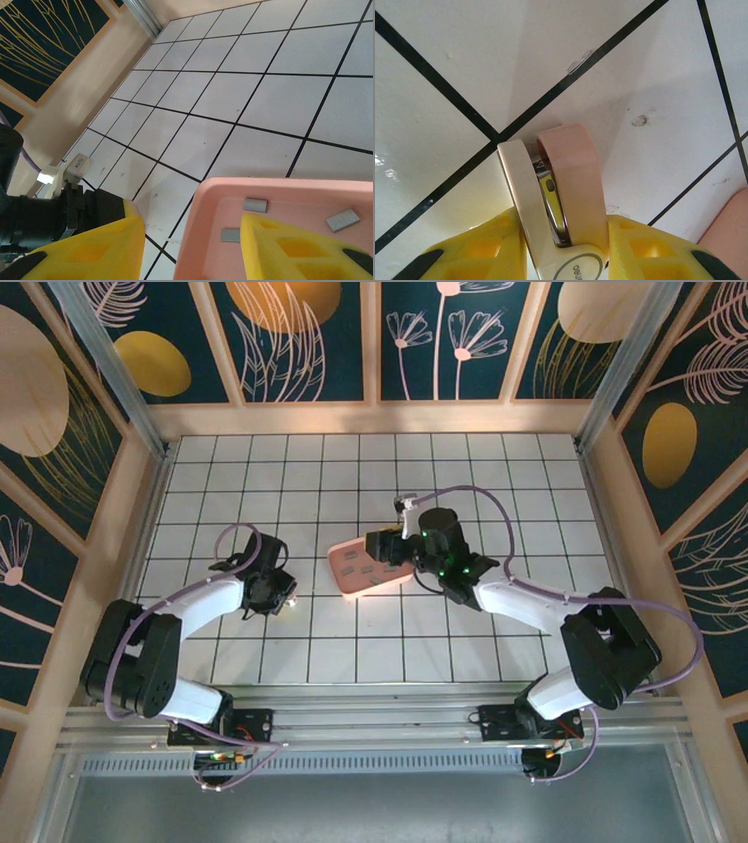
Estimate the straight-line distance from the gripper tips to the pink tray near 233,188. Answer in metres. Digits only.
0.173
